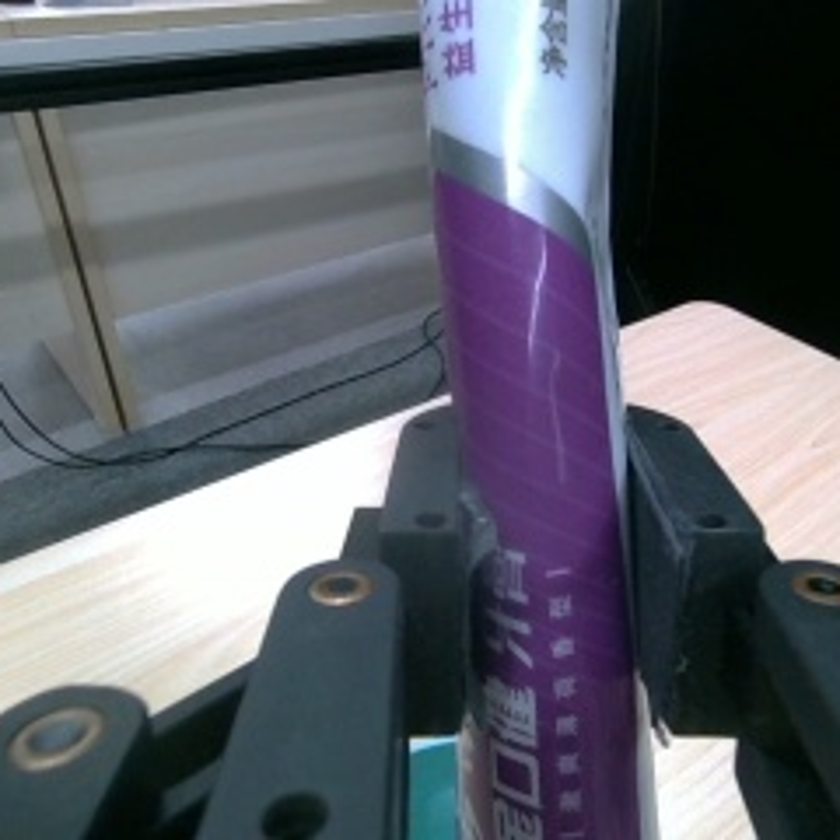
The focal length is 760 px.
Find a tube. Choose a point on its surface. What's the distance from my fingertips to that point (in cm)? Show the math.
Where the fingertips would meet: at (534, 470), depth: about 11.4 cm
Tube: at (516, 57), depth: about 8.0 cm
Forward = object depth - fingertip depth = 8.0 - 11.4 = -3.4 cm
Right of the fingertips: about -0.5 cm
Down from the fingertips: about -4.6 cm
Total distance = sqrt(forward^2 + right^2 + down^2) = sqrt((-3.4)^2 + (-0.5)^2 + (-4.6)^2) = 5.7 cm
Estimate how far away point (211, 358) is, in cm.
172.1
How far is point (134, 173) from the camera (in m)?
1.272
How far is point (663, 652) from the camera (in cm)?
8.2
